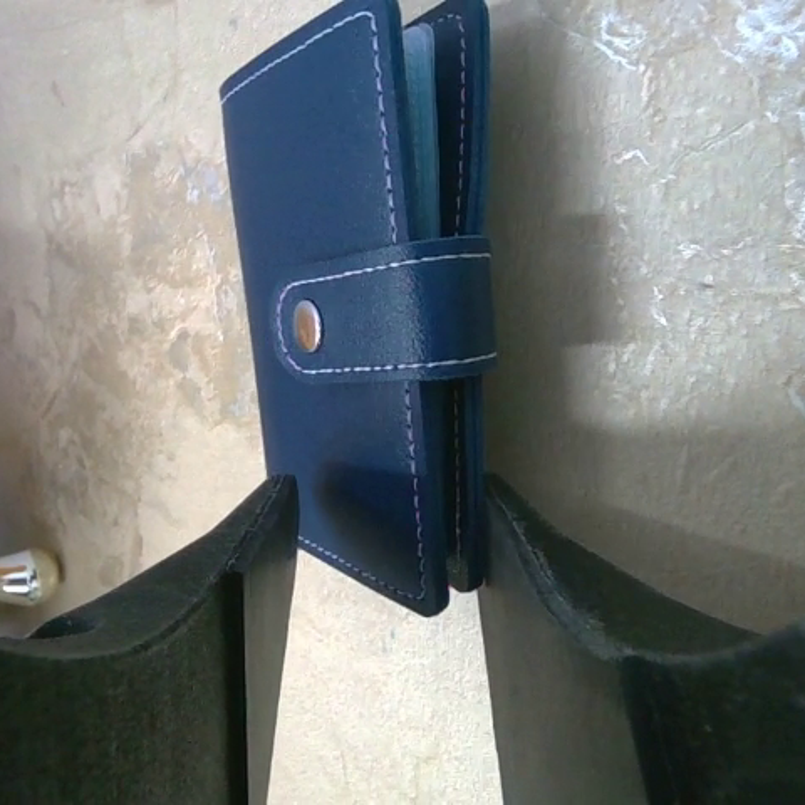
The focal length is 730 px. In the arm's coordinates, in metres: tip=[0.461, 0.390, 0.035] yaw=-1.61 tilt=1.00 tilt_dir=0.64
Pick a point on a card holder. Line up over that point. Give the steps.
Card holder: at (356, 124)
Spot straight below the gripper: (384, 488)
Error right in the image ≈ 0.009 m (measured in the arm's xy plane; from this camera angle, the point appears left of the landing spot)
Error up in the image ≈ 0.067 m
Image right, in the arm's axes = (cos(yaw), sin(yaw)) = (cos(-1.61), sin(-1.61)) = (-0.039, -0.999)
Image up, in the arm's axes = (-sin(yaw), cos(yaw)) = (0.999, -0.039)
Move = error right · image right + error up · image up = 0.009 · (-0.039, -0.999) + 0.067 · (0.999, -0.039) = (0.067, -0.012) m
New position = tip + move = (0.461, 0.390) + (0.067, -0.012) = (0.528, 0.378) m
Length of the move = √(0.067² + (-0.012)²) = 0.068 m
Lined up already (within 0.02 m)? 0.068 ≥ 0.02, so no
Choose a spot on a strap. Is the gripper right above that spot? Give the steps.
Strap: at (386, 309)
Spot straight below the gripper: (384, 488)
Error right in the image ≈ 0.016 m
Error up in the image ≈ 0.038 m
Image right, in the arm's axes = (cos(yaw), sin(yaw)) = (cos(-1.61), sin(-1.61)) = (-0.039, -0.999)
Image up, in the arm's axes = (-sin(yaw), cos(yaw)) = (0.999, -0.039)
Move = error right · image right + error up · image up = 0.016 · (-0.039, -0.999) + 0.038 · (0.999, -0.039) = (0.037, -0.017) m
New position = tip + move = (0.461, 0.390) + (0.037, -0.017) = (0.498, 0.373) m
Length of the move = √(0.037² + (-0.017)²) = 0.041 m
Lined up (within 0.02 m)? 0.041 ≥ 0.02, so no
